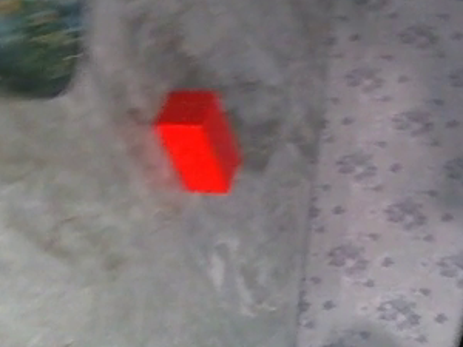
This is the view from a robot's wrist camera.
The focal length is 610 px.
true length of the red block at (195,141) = 6.8 centimetres.
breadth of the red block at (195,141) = 4.0 centimetres.
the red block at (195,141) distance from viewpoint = 34.6 centimetres.
